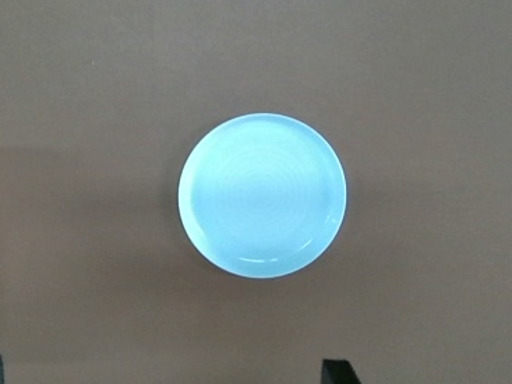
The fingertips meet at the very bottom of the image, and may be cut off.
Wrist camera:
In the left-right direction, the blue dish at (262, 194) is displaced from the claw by 82 mm to the right.
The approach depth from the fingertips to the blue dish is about 442 mm.
